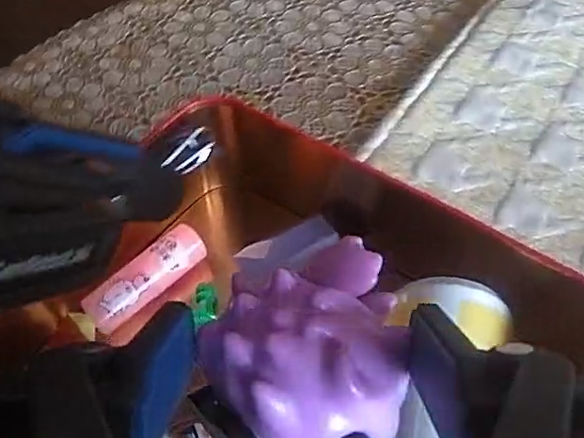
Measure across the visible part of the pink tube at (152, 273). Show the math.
Actual span ≈ 5.3 cm
Opposite edges: (92, 323), (200, 236)
Span in the image = √((200 − 92)² + (323 − 236)²) = 139 px
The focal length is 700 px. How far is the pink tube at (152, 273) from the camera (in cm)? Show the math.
Depth = focal length × actual span ÷ span in the image = 700 × 5.3 ÷ 139 = 26.7 cm
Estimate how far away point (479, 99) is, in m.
0.348
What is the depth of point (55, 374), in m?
0.084
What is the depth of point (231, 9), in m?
0.418
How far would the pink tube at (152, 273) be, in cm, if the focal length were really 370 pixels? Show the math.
Depth = focal length × actual span ÷ span in the image = 370 × 5.3 ÷ 139 = 14.1 cm
